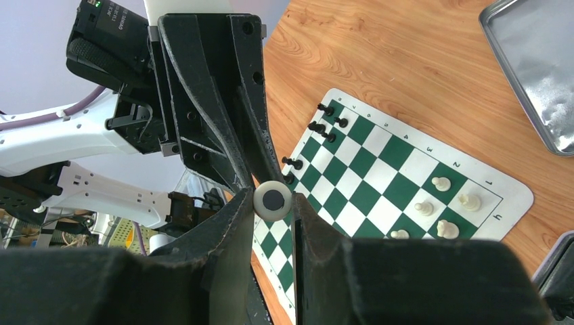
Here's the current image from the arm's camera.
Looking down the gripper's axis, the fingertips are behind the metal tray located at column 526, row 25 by 22.6 centimeters.
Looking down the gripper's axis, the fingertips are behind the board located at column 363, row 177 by 16.4 centimeters.
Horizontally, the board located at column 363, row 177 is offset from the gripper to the right.
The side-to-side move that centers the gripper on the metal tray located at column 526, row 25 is 26.3 centimeters right.
